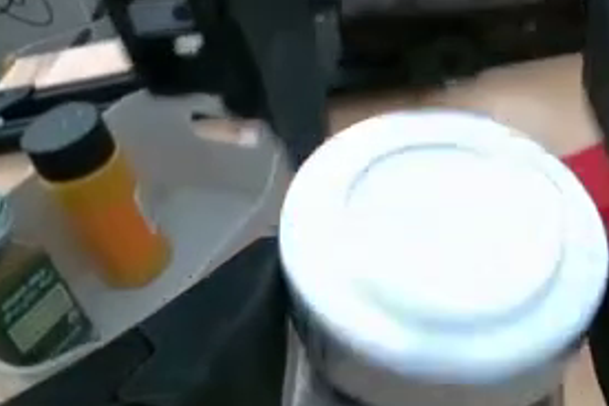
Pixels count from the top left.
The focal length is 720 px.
Suppose a robot labels objects in order along a horizontal pass, and the white lid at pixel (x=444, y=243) gets an earlier label than the jar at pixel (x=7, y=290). Did it start at the left or right?
=> Right
Which direction should the white lid be pushed, toward the camera or away from the camera, so it ends up the same distance from the lens as the jar?
=> Away from the camera
A puck slides from the white lid horizontally toward the right border of the image. Will it go over the image's central vertical line?
=> No
If the jar were pushed directly toward the centre of the photo, which way would it move in the image, left or right?
=> Right
